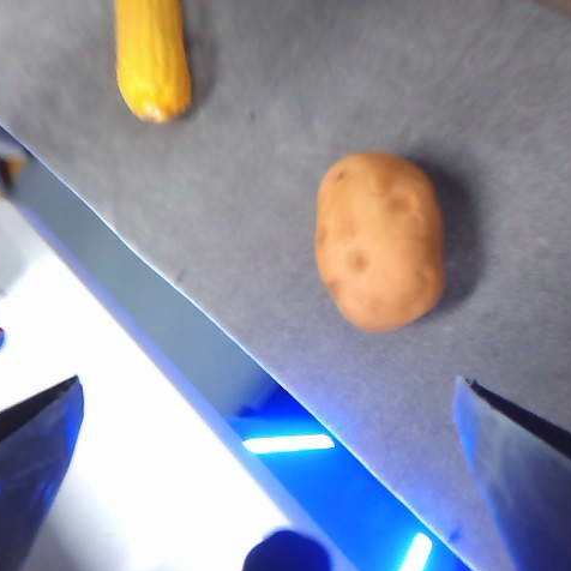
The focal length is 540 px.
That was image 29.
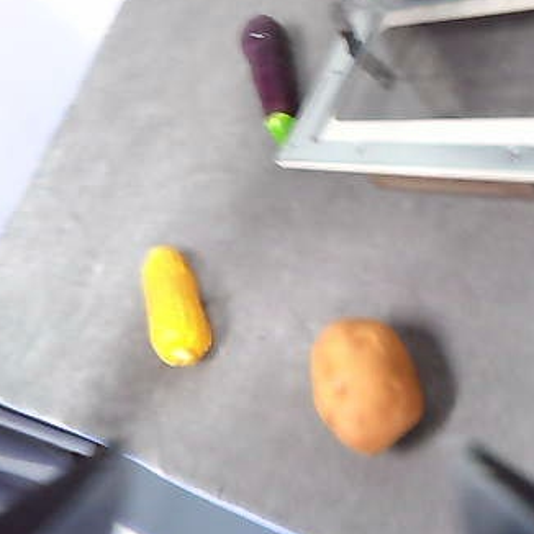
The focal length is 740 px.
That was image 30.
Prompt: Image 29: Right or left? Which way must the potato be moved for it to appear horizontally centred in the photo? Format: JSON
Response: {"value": "left"}

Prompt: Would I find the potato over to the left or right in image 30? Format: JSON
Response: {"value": "right"}

